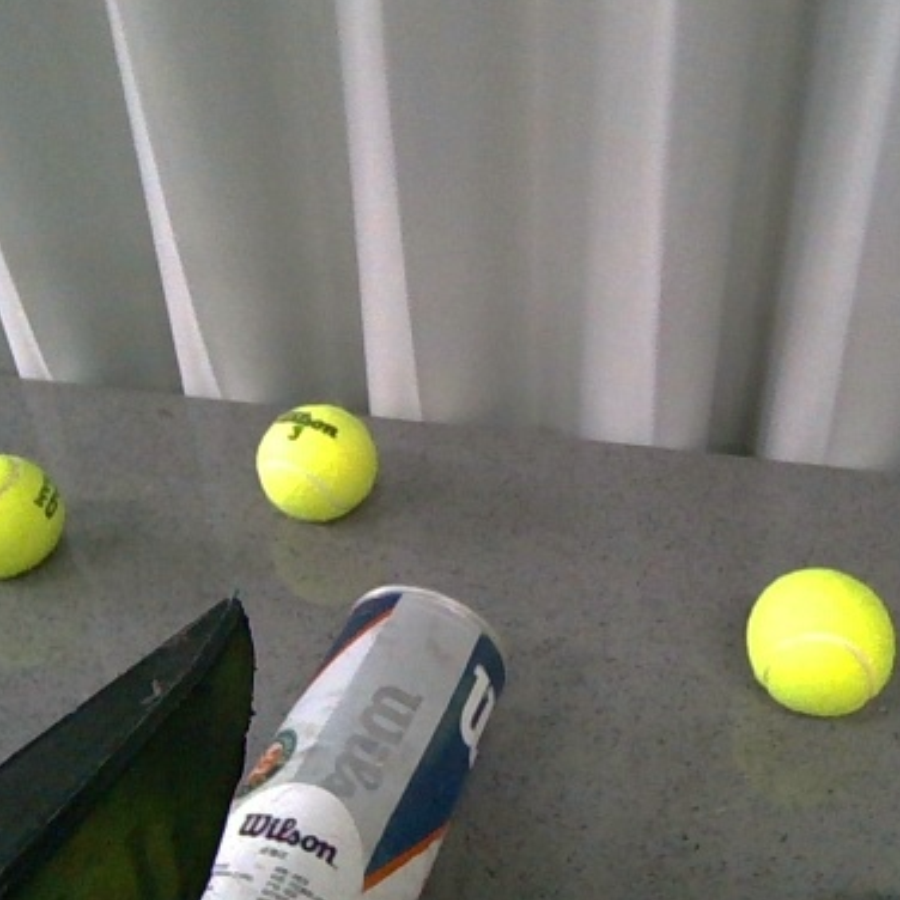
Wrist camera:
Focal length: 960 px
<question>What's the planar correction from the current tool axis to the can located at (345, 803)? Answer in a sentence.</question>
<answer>The in-plane displacement between the gripper axis and the can located at (345, 803) amounts to 8.0 centimeters to the left and 20.5 centimeters down.</answer>
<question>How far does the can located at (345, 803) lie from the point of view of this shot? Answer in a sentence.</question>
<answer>The camera sees the can located at (345, 803) at a depth of 32.3 centimeters.</answer>
